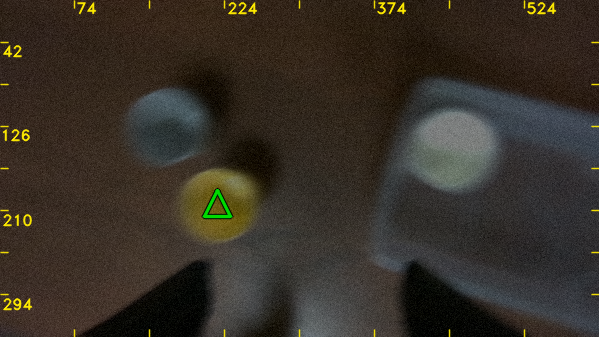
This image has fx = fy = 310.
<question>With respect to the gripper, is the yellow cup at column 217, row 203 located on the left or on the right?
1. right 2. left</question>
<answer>2.</answer>
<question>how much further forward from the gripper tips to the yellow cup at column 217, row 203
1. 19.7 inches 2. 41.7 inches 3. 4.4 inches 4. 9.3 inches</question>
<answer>4.</answer>
